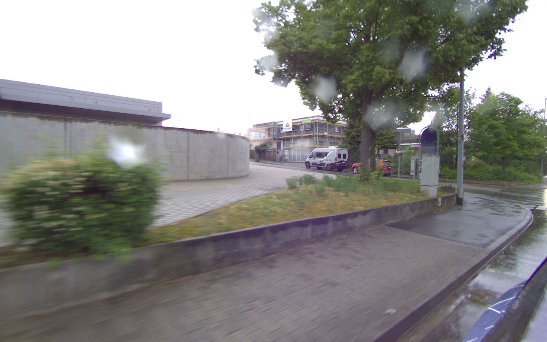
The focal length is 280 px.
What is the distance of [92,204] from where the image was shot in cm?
279

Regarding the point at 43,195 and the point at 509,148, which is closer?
the point at 43,195

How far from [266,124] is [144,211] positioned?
52.1 m

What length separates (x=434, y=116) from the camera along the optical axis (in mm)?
28506

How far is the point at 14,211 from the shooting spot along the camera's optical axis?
243cm

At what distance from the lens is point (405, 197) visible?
809cm

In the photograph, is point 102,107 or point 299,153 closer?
point 102,107

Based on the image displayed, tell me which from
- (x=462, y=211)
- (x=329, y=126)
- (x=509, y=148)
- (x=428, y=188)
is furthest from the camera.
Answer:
(x=329, y=126)

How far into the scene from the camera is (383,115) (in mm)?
13274

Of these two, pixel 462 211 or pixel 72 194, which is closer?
pixel 72 194

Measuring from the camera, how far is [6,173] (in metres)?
2.42

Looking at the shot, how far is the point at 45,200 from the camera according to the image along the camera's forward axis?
2508mm

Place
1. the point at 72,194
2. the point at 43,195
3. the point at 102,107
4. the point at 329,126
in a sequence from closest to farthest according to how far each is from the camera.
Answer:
the point at 43,195, the point at 72,194, the point at 102,107, the point at 329,126

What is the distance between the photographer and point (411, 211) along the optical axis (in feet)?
24.2

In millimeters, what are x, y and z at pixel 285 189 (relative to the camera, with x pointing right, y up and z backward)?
(409, -567, -7498)

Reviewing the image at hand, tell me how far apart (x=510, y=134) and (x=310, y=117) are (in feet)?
89.0

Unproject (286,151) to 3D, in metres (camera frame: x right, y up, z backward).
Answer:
(2.73, 2.59, -47.22)

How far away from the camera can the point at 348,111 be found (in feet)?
46.0

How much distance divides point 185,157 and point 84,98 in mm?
26353

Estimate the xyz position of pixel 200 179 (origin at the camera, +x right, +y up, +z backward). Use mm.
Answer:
(-3342, -534, -13648)

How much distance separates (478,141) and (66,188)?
103ft

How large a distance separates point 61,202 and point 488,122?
33.1 m

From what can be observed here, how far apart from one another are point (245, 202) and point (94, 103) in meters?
35.3
